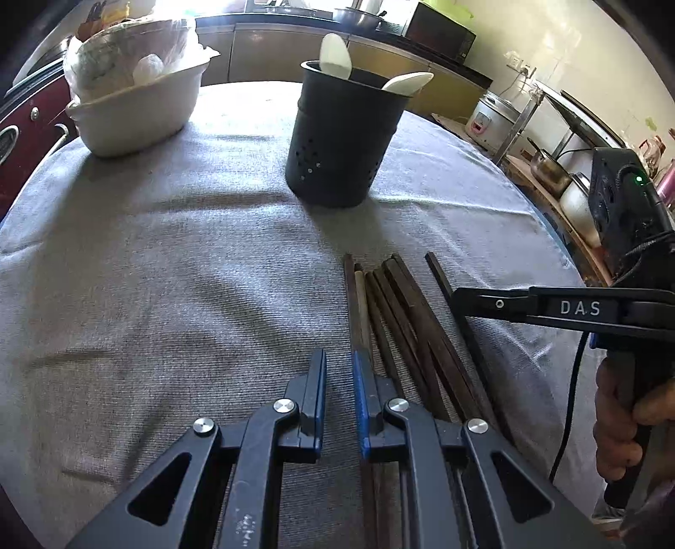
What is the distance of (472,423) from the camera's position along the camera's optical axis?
6.5 centimetres

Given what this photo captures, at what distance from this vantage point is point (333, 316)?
14.8 centimetres

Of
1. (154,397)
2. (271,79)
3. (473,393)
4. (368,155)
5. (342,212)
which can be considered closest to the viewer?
(154,397)

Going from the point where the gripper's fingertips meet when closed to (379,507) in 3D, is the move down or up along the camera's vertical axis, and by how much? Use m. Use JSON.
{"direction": "down", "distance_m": 0.075}

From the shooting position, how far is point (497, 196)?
1.044ft

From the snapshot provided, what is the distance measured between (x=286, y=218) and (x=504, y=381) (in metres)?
0.200

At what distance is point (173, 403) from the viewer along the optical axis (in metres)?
0.100

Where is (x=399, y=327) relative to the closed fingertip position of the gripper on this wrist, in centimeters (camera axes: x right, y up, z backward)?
(3.7, 1.2, -2.0)

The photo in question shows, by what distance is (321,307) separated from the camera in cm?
15.0

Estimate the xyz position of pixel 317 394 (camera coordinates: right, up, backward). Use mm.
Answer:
(-7, -37, -87)

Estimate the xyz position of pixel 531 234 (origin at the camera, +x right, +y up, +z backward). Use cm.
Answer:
(28.1, 8.1, -29.2)

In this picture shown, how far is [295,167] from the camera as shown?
179 mm

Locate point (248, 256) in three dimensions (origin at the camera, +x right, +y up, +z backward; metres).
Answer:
(-0.056, 0.021, -0.156)

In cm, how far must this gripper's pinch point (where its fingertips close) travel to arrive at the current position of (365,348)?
1.8

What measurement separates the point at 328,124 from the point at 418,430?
16.6cm

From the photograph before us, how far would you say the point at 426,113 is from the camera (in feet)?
3.345

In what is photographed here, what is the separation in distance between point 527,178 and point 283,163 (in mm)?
745

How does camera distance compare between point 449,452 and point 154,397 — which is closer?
point 449,452

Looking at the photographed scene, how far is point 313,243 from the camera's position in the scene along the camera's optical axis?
0.173 meters

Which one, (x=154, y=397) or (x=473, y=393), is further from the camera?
(x=473, y=393)

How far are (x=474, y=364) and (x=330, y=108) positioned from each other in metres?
0.191

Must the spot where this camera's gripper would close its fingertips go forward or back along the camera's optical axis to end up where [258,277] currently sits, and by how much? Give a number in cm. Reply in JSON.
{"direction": "forward", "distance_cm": 1.9}

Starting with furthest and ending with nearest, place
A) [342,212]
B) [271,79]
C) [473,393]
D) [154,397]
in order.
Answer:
[271,79], [342,212], [473,393], [154,397]

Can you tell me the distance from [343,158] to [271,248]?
0.254 feet

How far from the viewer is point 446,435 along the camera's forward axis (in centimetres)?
6.6

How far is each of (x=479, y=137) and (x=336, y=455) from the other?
120.4 centimetres
